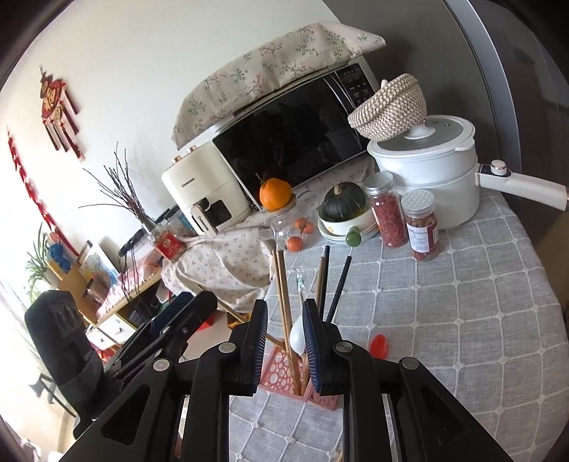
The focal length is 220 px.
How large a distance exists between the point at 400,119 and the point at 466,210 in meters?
0.209

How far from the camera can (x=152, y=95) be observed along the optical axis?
644mm

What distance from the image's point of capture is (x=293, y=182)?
1.939 feet

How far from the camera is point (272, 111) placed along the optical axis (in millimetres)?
471

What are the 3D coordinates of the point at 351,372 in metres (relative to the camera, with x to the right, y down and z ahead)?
(0.023, 0.043, 0.066)

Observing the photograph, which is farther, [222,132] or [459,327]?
[222,132]

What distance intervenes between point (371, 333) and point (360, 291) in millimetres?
92

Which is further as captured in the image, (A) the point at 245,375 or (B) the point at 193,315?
(B) the point at 193,315

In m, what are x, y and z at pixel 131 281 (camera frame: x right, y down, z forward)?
(-0.765, 0.155, 0.884)

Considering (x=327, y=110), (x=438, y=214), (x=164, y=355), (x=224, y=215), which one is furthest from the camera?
(x=224, y=215)

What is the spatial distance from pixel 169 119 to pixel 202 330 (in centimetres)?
106.4

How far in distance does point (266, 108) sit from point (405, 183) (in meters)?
0.375

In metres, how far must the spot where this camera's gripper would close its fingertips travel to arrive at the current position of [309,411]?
0.250

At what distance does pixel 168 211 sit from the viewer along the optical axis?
0.820 metres

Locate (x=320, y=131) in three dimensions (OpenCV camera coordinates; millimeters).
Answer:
(90, -314, 513)

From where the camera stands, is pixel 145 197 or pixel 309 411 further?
pixel 145 197

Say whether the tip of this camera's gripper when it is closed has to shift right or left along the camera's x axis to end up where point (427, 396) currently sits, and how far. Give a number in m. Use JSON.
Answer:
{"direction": "right", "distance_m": 0.048}

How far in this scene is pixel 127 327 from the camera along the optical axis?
100.4cm

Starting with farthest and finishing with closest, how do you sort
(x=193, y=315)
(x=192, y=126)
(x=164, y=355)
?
(x=192, y=126)
(x=193, y=315)
(x=164, y=355)

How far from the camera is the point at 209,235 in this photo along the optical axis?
0.660m

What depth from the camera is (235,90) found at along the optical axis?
0.416 metres

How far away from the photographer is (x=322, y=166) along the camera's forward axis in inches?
22.48

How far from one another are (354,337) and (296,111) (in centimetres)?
52.4

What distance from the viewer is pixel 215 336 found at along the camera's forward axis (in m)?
0.998

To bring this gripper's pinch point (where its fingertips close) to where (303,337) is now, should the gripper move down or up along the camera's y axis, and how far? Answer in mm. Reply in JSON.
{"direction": "down", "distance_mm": 60}

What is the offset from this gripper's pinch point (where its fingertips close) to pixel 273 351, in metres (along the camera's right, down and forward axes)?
(-0.018, 0.100, 0.142)

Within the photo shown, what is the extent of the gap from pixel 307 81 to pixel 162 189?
2.628ft
